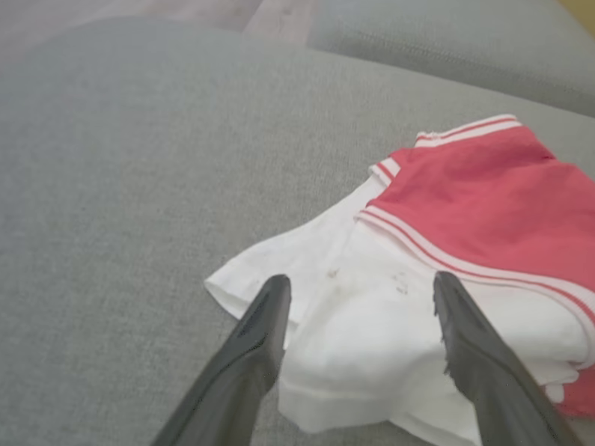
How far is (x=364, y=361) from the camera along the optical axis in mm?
117

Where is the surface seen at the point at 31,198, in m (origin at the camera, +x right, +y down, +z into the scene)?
(-0.137, -0.012, 0.211)

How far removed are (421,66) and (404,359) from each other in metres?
0.515

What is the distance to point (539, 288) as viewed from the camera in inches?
5.28

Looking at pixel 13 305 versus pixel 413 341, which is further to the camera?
pixel 13 305

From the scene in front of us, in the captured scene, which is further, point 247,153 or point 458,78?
point 458,78

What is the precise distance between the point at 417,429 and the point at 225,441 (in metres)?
0.107

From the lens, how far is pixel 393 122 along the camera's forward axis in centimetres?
28.4

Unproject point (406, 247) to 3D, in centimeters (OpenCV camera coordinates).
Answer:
(5.3, 1.2, 17.1)

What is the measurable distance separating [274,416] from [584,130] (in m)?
0.382

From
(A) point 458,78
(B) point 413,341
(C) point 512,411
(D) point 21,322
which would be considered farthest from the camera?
(A) point 458,78

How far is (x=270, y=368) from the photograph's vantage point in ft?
0.273

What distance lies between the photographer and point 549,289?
0.434ft

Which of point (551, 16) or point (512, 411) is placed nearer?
point (512, 411)

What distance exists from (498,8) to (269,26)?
89.2 centimetres

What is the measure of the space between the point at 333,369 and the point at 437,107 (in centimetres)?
27.1

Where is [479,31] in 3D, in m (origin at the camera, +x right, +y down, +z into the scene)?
(0.279, -0.297, 0.541)

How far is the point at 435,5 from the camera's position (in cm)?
57.2

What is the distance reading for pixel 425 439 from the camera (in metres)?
0.136

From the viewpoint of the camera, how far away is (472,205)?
19.9 cm

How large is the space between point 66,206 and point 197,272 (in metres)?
0.081

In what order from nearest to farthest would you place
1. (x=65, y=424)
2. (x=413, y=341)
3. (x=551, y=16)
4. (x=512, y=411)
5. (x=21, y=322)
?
(x=512, y=411), (x=413, y=341), (x=65, y=424), (x=21, y=322), (x=551, y=16)

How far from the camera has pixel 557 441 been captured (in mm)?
49
